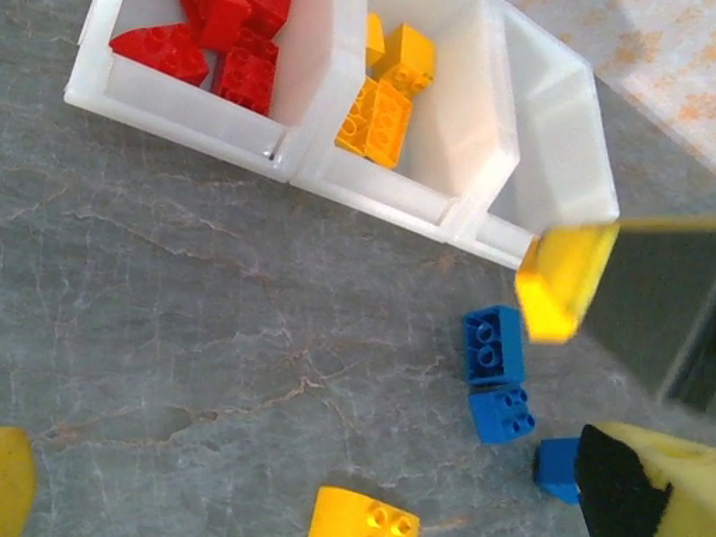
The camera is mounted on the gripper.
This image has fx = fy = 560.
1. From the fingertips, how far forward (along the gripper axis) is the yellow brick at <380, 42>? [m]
It's 0.332 metres.
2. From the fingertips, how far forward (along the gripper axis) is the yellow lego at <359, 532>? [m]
It's 0.114 metres.
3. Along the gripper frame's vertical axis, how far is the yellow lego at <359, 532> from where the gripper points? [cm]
For the arm to point straight at the yellow lego at <359, 532>, its up/down shift in the tool frame is 17.1 centimetres down.
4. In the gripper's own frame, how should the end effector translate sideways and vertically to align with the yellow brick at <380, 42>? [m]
It's 0.053 metres right and 0.034 metres up in the gripper's frame.
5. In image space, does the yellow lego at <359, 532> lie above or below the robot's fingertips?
In the picture, the yellow lego at <359, 532> is below the robot's fingertips.
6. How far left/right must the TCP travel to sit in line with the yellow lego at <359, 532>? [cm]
Maybe 2.9 centimetres right.
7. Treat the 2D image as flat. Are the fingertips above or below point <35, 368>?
In the 2D image, the fingertips are below point <35, 368>.
